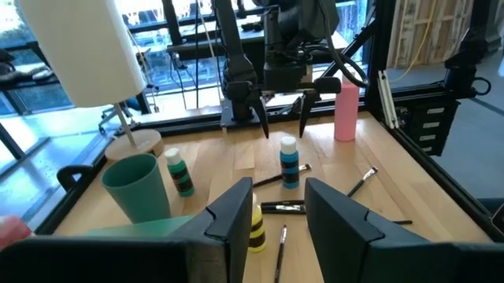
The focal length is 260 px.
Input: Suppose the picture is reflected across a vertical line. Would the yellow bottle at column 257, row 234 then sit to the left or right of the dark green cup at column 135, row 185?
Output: Left
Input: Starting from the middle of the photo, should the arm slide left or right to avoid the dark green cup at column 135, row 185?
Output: Right
